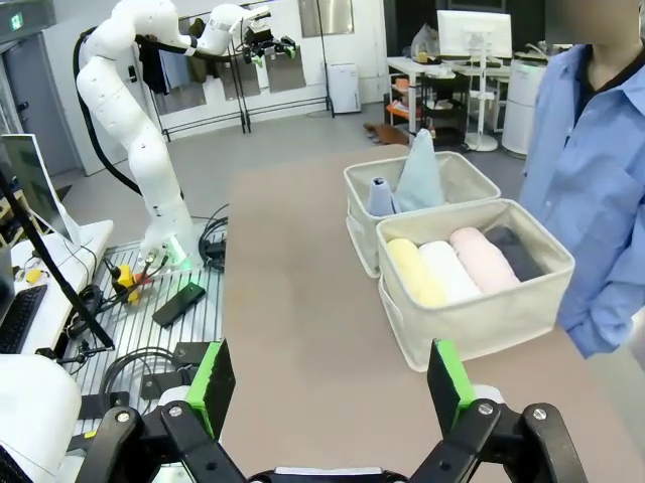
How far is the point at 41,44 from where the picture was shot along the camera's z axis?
2.90 m

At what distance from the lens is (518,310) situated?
1.579ft

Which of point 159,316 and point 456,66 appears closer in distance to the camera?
point 159,316

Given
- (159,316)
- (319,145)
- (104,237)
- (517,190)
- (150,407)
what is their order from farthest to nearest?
1. (319,145)
2. (517,190)
3. (104,237)
4. (159,316)
5. (150,407)

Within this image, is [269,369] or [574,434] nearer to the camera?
[574,434]

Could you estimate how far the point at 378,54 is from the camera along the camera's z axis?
13.599 ft

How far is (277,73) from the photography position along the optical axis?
165.23 inches

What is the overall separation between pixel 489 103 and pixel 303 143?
1921 mm

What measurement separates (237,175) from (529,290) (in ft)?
3.08

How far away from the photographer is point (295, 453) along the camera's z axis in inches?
17.76

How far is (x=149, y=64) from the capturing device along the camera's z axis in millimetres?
3550

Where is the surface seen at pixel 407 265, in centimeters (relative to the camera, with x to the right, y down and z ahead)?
(13.6, 2.5, 58.1)

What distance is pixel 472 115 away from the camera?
3.11m

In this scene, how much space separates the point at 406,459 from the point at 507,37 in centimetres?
322.4

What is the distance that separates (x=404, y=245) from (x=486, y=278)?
15.5 centimetres

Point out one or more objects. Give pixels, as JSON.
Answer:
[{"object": "yellow roll", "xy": [412, 271]}]

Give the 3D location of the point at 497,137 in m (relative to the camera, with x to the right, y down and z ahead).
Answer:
(1.739, -1.124, 3.251)

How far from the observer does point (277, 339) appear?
2.023ft
